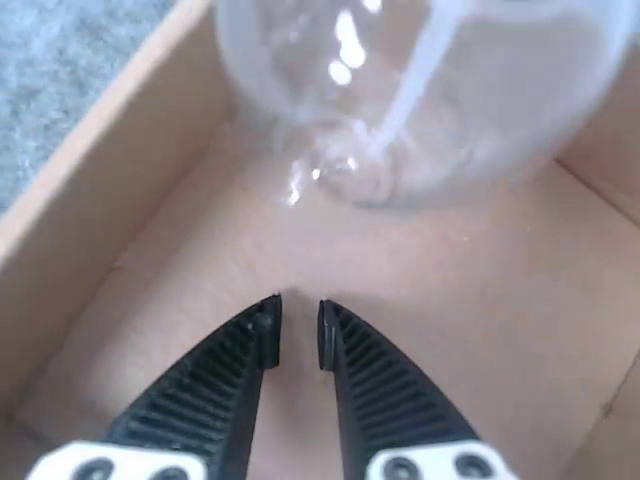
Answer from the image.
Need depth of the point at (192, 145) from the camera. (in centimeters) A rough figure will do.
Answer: approximately 16 centimeters
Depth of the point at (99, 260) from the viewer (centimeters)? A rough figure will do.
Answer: approximately 14 centimeters
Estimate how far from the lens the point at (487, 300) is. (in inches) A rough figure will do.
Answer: approximately 6 inches
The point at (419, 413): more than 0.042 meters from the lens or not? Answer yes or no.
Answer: yes
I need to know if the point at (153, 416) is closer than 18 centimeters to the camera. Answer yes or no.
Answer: yes
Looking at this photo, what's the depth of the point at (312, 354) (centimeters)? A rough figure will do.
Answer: approximately 15 centimeters
